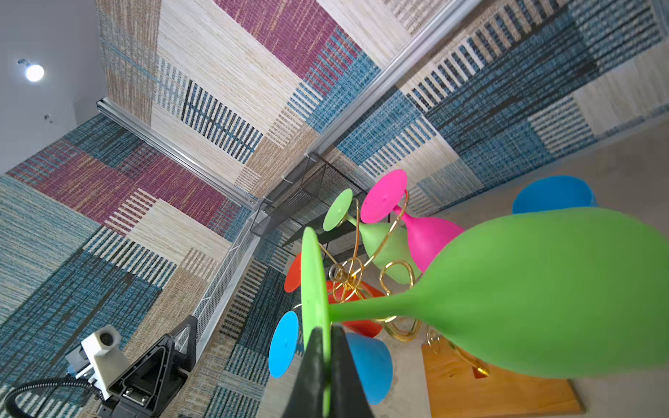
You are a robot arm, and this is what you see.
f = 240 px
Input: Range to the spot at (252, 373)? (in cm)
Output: 74.2 cm
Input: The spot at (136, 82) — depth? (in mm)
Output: 650 mm
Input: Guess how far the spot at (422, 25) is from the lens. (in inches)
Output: 17.2 in
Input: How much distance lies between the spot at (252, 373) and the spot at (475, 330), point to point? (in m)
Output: 0.819 m
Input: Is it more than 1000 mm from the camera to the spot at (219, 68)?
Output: No
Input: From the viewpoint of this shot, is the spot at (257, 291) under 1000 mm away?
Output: Yes
